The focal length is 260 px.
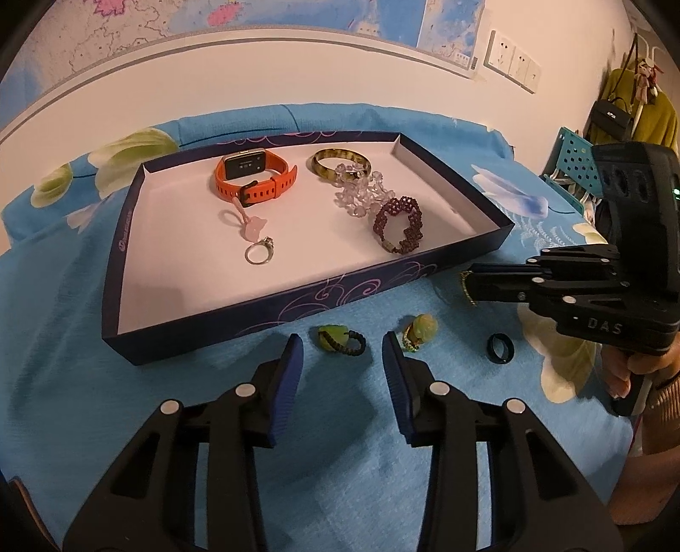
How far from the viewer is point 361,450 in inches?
3.92

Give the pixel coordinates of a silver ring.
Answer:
(259, 254)

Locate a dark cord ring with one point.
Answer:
(340, 338)

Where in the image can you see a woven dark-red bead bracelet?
[398, 225]

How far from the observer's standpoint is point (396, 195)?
9.33 inches

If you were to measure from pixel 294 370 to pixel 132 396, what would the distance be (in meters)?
0.093

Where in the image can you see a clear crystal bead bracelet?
(361, 191)

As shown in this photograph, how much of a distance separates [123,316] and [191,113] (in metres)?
0.258

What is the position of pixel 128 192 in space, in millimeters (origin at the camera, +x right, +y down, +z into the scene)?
(-167, -64, 147)

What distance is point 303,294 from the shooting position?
0.398 feet

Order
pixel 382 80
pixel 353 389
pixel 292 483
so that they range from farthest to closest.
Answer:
pixel 382 80
pixel 353 389
pixel 292 483

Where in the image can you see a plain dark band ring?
[501, 348]

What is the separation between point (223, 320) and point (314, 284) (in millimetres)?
45

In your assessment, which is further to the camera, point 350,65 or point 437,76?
point 437,76

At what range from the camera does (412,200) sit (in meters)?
0.220

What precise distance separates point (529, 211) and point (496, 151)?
0.962 ft

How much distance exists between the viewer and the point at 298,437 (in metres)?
0.100

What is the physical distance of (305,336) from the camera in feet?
0.441

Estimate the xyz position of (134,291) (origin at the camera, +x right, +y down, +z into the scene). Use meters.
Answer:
(-0.127, 0.011, 0.123)

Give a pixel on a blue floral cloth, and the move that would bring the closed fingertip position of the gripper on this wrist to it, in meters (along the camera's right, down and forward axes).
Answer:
(383, 488), offset (0.019, 0.062, -0.043)

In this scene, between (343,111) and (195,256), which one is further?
(343,111)

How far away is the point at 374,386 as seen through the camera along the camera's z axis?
0.399 feet

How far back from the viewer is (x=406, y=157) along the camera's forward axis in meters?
0.290
